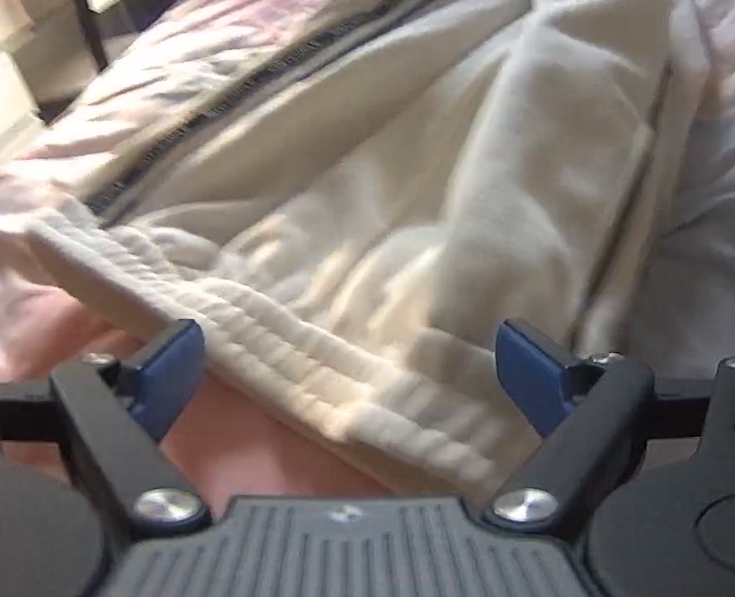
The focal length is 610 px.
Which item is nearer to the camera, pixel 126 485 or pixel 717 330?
pixel 126 485

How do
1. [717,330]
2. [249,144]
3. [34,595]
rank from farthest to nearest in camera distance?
[249,144] → [717,330] → [34,595]

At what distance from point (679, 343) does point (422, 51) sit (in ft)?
0.754

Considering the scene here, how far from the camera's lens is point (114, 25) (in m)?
1.805

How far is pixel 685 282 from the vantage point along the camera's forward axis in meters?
0.255

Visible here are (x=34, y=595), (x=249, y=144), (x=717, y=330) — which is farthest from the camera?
(x=249, y=144)

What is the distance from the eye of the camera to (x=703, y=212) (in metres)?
0.270

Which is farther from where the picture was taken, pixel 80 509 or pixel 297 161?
pixel 297 161

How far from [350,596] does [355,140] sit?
32.3 centimetres

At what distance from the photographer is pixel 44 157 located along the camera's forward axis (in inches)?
20.11

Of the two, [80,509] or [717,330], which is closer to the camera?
[80,509]

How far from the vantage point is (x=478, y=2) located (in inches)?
14.81

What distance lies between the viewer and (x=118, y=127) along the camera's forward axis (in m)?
0.505

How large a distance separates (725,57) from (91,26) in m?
1.432

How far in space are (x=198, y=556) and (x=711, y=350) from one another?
23.5 cm

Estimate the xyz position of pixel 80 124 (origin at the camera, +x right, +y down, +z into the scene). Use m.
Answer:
(-0.285, -0.163, 0.540)

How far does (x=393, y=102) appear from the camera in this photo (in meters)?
0.351

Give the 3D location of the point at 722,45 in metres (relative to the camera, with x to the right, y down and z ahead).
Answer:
(0.270, -0.176, 0.375)

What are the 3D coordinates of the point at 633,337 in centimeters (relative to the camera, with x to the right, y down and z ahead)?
(11.4, 2.0, 24.6)

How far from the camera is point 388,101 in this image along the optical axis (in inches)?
13.81

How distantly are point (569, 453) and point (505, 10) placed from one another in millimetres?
364

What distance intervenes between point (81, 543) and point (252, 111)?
1.105 ft

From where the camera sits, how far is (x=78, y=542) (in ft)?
0.172
